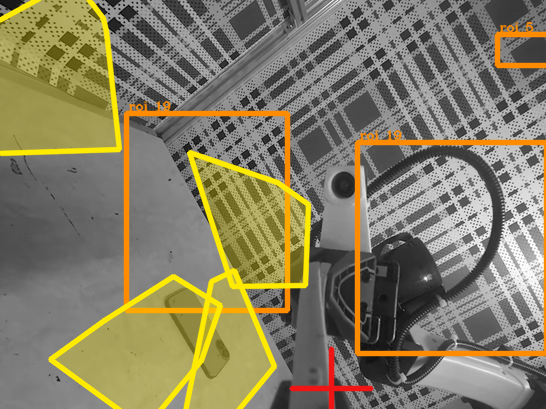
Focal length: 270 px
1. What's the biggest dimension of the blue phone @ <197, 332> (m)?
0.150
